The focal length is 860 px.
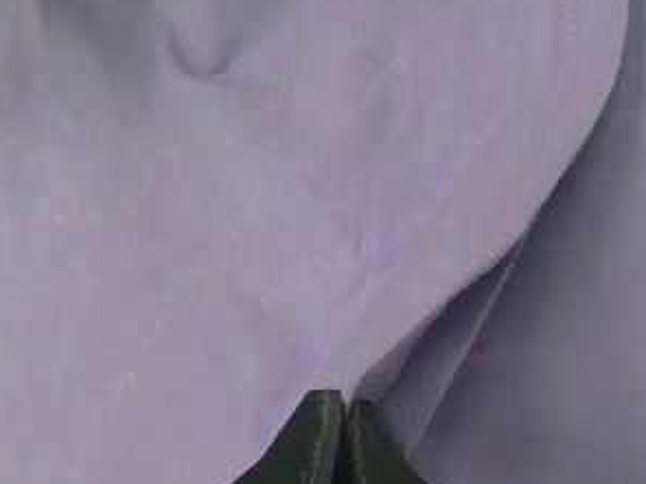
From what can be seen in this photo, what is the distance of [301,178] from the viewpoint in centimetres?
22.3

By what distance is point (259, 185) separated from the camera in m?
0.23

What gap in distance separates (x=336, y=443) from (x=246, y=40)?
0.14 metres

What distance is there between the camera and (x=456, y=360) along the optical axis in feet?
0.63

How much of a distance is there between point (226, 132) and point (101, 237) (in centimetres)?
5.5

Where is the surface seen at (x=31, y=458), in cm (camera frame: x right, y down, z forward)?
(-9.0, 6.7, 26.2)

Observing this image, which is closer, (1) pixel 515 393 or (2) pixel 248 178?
(1) pixel 515 393

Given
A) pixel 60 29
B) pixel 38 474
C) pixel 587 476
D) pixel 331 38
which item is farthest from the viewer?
pixel 60 29

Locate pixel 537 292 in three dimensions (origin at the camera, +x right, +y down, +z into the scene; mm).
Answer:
(48, 11, 189)

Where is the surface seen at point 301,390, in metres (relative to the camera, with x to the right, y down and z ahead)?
(-0.005, 0.038, 0.217)

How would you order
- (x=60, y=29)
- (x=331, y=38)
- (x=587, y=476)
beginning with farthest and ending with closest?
(x=60, y=29) → (x=331, y=38) → (x=587, y=476)

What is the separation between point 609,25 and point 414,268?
0.222 ft

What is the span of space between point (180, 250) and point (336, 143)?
2.29 inches

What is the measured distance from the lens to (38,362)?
0.874ft

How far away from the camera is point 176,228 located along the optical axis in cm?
24.7

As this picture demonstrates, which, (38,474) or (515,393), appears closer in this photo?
(515,393)

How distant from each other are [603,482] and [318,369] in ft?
0.24

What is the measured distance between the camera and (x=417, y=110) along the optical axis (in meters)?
0.21

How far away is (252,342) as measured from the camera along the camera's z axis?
228mm

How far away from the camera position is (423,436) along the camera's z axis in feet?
0.65

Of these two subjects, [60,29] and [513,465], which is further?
[60,29]

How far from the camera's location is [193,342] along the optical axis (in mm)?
238

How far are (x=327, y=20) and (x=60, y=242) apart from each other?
0.11m
